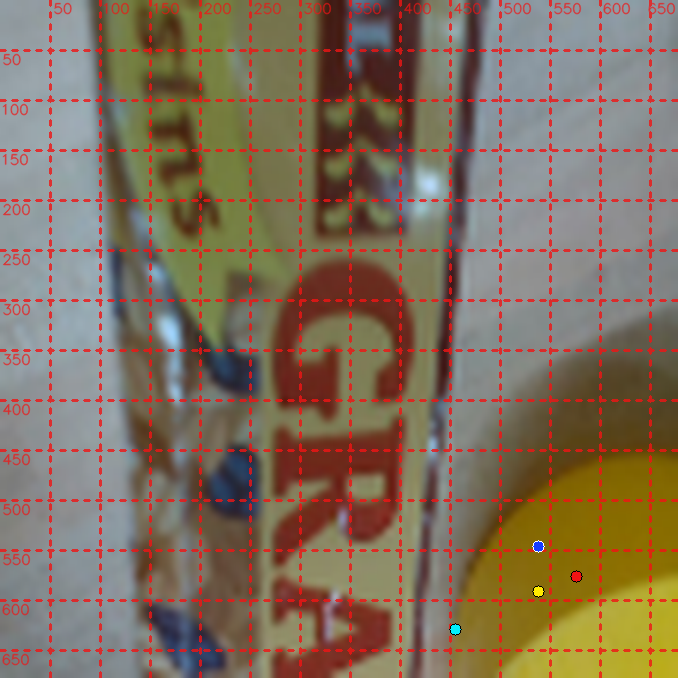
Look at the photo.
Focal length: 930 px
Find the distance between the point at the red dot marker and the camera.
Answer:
around 22.9cm
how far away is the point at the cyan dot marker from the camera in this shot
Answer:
around 26.1cm
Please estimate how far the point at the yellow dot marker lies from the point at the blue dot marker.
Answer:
around 1.1cm
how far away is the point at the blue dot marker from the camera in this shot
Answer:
around 24.1cm
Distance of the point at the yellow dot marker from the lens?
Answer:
around 23.2cm
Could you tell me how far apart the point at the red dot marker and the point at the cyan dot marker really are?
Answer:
around 4.5cm
